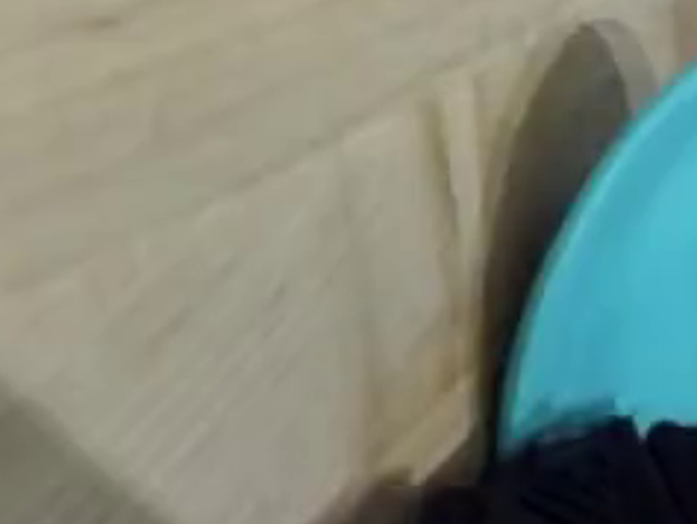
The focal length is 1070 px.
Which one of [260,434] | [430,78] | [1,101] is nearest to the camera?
[1,101]

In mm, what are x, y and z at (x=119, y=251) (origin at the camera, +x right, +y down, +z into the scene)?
(-22, -1, 103)

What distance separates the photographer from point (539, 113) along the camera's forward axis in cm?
18.7

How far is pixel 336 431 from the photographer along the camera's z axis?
139mm

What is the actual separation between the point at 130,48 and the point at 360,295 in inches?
2.00

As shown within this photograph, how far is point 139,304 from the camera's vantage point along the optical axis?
10.6 cm

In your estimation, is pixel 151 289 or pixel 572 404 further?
pixel 572 404

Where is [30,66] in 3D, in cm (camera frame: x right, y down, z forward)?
(-2.6, -1.6, 9.2)

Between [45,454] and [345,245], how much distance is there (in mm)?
52

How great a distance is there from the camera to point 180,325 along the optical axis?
0.11m

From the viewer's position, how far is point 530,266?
18.4cm

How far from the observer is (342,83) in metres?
0.13

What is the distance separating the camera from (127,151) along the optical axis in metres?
0.10

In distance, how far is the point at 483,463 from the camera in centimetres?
18.0

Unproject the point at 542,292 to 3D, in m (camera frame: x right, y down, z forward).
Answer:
(0.033, 0.005, 0.179)

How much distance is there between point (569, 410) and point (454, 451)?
2.4cm

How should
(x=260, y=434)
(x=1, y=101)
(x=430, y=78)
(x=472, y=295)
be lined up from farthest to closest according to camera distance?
(x=472, y=295), (x=430, y=78), (x=260, y=434), (x=1, y=101)

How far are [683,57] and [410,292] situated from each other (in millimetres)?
141

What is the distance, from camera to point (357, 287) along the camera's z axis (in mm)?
141

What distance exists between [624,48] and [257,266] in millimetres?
130

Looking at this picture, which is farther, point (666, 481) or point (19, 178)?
point (666, 481)

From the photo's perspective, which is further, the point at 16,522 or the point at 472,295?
the point at 472,295

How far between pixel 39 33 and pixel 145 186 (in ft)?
0.06
